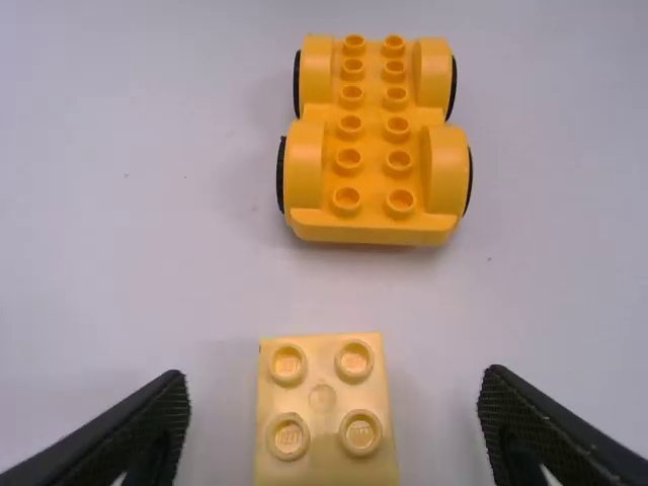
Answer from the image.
Q1. How far do I shift left or right to line up with the yellow block at (325, 430)? Tell me briefly.
A1. Maybe 0.2 cm to the left.

